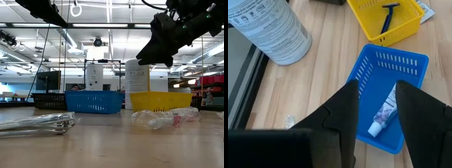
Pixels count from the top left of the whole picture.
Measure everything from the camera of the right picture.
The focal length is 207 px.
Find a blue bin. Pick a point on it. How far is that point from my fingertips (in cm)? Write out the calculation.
Where the fingertips would meet: at (378, 91), depth ≈ 11.0 cm
Blue bin: at (373, 68), depth ≈ 39.6 cm
Ahead = object depth − fingertip depth = 39.6 − 11.0 = 28.6 cm
Right of the fingertips ≈ 1.7 cm
Down from the fingertips ≈ 0.7 cm
Total distance = √(ahead² + right² + down²) = √(28.6² + 1.7² + 0.7²) = 28.7 cm
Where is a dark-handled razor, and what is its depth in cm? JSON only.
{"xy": [391, 11], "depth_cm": 45.8}
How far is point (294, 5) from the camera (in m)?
0.597
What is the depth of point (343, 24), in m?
0.496
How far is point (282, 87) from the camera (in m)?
0.440
